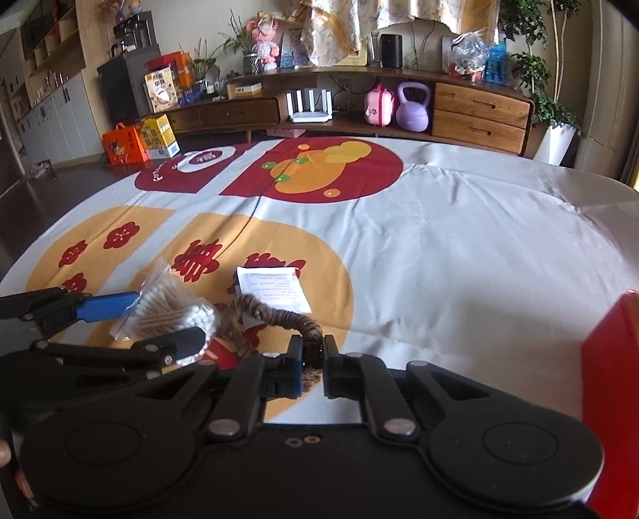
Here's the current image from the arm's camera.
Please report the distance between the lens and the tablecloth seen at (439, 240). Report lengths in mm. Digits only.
265
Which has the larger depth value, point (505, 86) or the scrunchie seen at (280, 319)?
point (505, 86)
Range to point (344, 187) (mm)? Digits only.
345
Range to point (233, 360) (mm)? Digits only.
189
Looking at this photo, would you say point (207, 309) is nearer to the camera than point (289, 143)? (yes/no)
yes
